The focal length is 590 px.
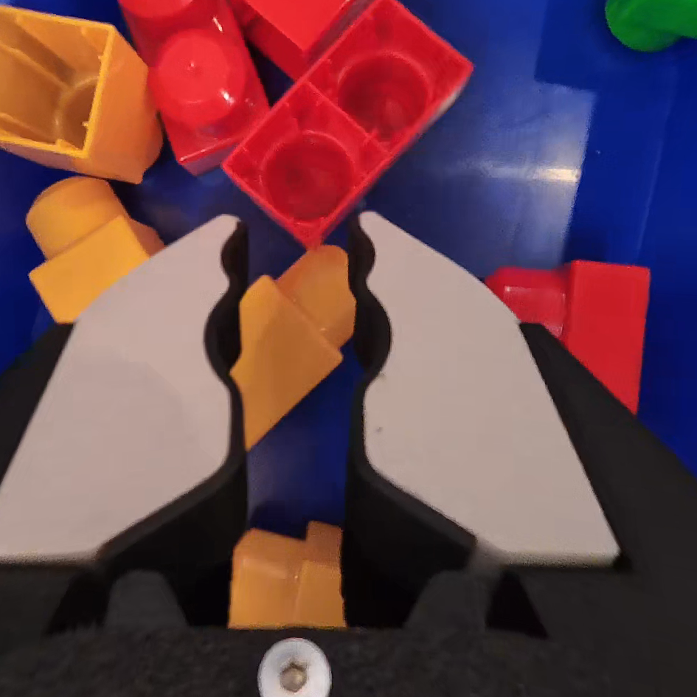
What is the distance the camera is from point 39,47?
0.137m

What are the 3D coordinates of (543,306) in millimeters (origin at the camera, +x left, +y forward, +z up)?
(-52, 165, 13)

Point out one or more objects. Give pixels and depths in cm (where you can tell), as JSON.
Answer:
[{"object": "orange single-stud block", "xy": [289, 331], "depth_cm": 15.9}, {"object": "red two-stud block", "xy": [347, 116]}]

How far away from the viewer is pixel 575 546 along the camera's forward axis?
0.069 metres

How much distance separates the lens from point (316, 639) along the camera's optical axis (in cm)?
5.5

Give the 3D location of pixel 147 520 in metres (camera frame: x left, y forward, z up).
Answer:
(0.022, 0.067, -0.018)

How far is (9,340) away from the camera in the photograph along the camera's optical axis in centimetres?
17.5

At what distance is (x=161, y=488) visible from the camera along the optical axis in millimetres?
70

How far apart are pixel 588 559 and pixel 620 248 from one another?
0.481ft

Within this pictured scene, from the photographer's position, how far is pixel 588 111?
18.7 cm

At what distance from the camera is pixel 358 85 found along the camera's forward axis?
143 mm

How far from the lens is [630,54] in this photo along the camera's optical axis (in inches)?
7.31
